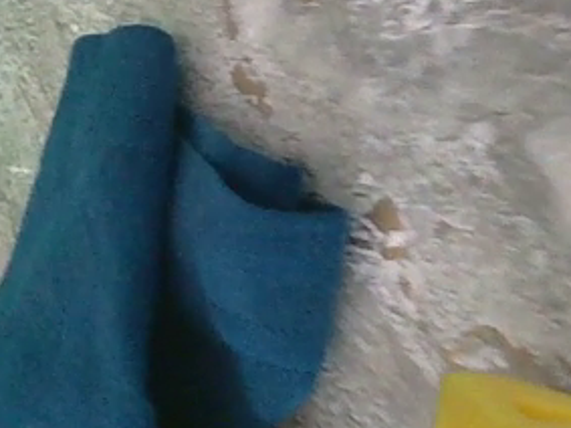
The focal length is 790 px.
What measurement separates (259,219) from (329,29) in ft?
0.105

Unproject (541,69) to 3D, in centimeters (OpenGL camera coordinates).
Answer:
(3.3, 1.9, -10.5)

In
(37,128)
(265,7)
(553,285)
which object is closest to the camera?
(553,285)

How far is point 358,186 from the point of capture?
122 millimetres

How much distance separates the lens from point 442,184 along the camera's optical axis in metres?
0.114

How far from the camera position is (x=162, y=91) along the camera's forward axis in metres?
0.137

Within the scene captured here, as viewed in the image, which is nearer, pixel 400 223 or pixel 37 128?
pixel 400 223

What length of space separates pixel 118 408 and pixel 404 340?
0.043 meters

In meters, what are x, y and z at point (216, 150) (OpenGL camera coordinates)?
(-0.012, 0.011, -0.134)

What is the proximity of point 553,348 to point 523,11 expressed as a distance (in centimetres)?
4.4

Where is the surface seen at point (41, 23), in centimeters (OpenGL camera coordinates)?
(-5.5, 4.3, -17.1)

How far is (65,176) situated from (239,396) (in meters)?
0.048

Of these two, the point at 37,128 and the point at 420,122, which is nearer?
the point at 420,122

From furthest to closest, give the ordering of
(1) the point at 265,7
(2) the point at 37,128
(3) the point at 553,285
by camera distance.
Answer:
(2) the point at 37,128, (1) the point at 265,7, (3) the point at 553,285

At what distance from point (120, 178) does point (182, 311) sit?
2.4 cm

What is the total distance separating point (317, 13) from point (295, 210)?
0.032 meters

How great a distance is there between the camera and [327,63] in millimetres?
124

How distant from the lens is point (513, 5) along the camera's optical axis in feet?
0.348

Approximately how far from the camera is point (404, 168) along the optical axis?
0.385 feet

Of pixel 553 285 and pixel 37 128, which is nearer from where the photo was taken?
pixel 553 285

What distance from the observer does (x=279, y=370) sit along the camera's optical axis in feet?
0.406

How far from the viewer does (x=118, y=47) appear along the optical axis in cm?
14.0

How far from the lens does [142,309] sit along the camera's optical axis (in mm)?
124
